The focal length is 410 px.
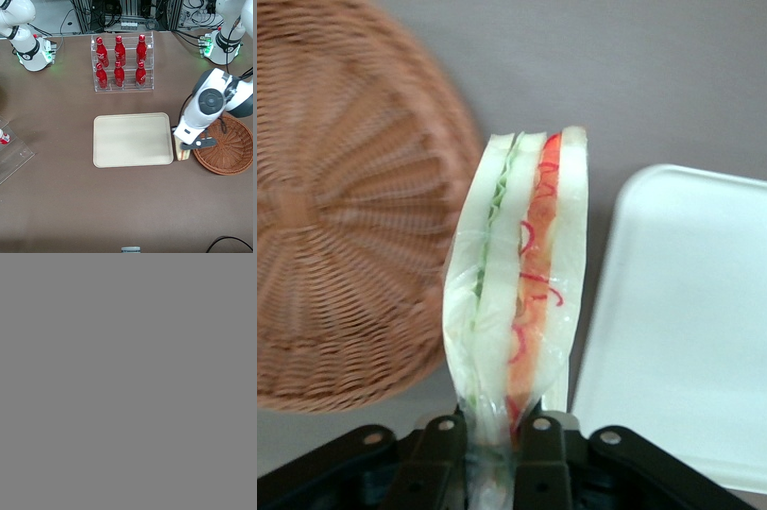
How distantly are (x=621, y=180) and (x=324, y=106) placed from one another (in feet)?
0.699

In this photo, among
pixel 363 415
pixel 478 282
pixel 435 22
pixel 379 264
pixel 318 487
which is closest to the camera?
pixel 318 487

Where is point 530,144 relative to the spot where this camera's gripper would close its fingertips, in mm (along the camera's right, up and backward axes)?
(10, 102, -16)

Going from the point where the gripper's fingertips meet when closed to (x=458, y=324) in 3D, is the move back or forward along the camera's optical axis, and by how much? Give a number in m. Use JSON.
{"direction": "back", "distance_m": 0.023}

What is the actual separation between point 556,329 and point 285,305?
0.904 ft

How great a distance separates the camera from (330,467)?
0.099 m

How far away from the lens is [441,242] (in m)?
0.306

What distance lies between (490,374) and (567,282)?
0.132 ft

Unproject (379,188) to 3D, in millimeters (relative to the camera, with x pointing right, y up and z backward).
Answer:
(-94, 47, -301)

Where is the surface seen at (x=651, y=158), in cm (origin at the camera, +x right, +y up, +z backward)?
(10.1, 6.9, -29.2)

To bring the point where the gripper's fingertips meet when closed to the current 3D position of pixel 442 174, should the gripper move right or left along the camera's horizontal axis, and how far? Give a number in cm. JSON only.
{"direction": "left", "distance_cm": 4.6}

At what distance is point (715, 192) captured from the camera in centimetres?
29.4

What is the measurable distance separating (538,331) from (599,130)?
0.199 m

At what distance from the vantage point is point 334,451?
10.6cm

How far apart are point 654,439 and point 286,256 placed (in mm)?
340

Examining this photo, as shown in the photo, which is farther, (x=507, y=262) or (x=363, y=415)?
(x=363, y=415)

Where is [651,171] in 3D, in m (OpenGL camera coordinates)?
(0.100, 0.060, -0.291)

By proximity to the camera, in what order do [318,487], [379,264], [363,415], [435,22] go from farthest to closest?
[363,415] > [379,264] > [435,22] > [318,487]

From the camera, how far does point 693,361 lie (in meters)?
0.331

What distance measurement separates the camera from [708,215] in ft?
0.978

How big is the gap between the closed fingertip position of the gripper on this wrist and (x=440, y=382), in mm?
209

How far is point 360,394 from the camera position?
30.4 cm

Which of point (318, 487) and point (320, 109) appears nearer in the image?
point (318, 487)

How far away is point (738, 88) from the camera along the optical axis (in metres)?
0.275

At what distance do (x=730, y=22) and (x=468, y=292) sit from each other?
0.855ft

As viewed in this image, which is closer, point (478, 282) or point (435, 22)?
point (478, 282)

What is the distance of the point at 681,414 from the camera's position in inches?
13.61
